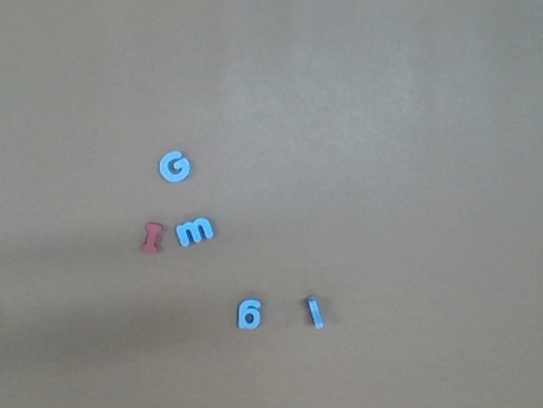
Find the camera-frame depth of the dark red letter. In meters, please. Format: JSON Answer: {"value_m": 0.592}
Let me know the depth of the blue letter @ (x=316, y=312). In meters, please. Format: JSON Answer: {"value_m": 0.603}
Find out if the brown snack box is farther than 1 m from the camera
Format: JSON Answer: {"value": null}
